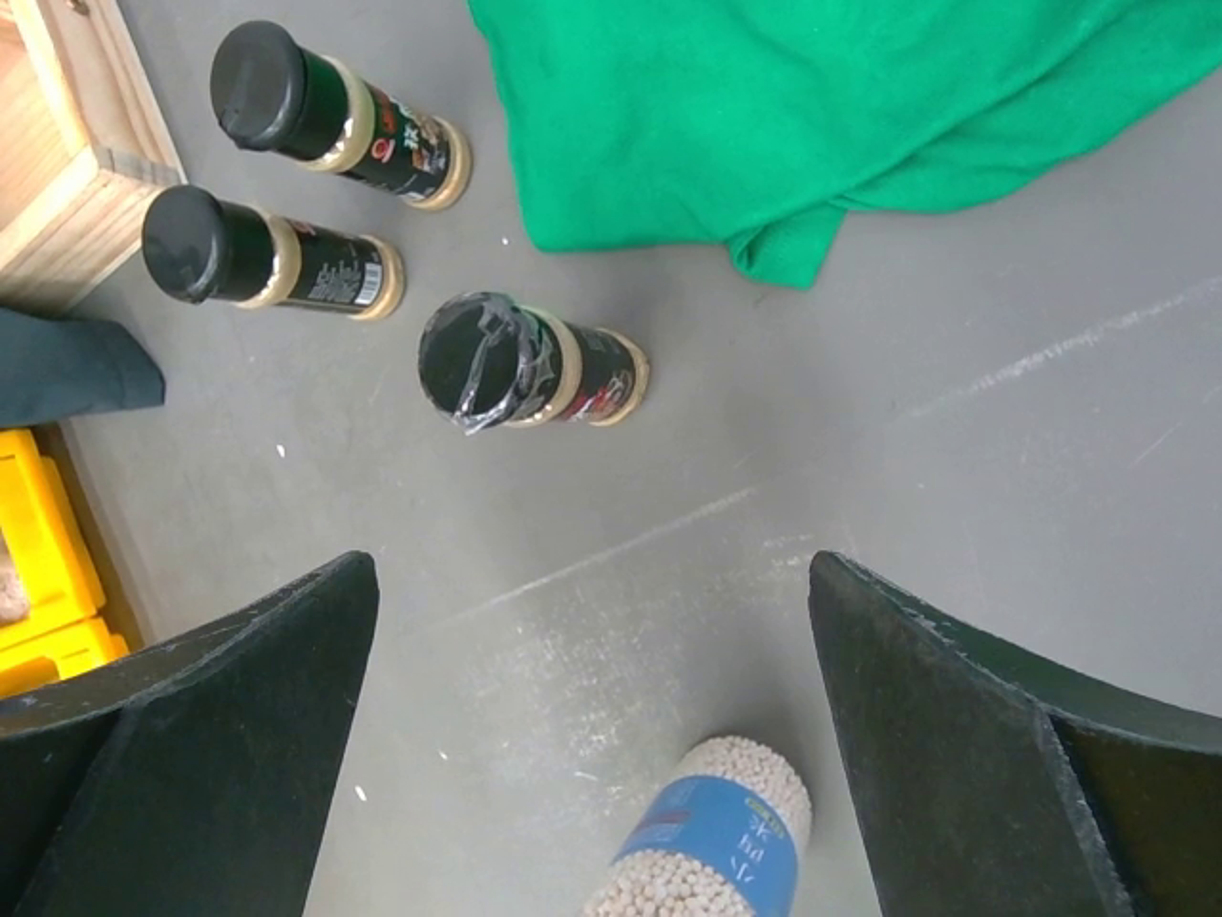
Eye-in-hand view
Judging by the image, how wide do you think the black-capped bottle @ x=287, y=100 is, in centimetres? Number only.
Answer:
3.7
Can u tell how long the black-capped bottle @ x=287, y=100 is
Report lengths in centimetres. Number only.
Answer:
10.8
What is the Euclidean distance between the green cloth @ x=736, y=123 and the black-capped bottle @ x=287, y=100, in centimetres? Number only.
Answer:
15.5
